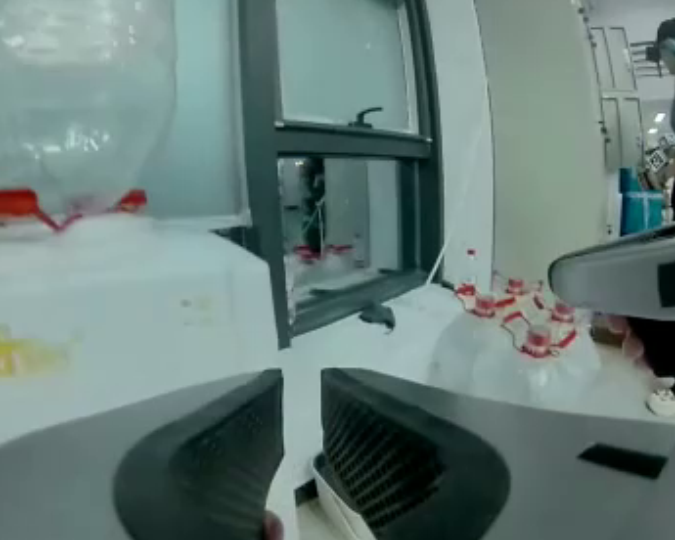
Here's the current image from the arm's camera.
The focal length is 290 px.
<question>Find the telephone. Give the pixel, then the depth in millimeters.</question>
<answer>No telephone in view, so I can't say.</answer>
<question>What is the distance between the camera and the dispenser seen at <57, 335>? Roughly is fine.</question>
<answer>Around 110 mm.</answer>
<question>Estimate the camera's range to the spot at pixel <85, 73>. Roughly is fine.</question>
<answer>The spot at pixel <85, 73> sits about 124 mm away.</answer>
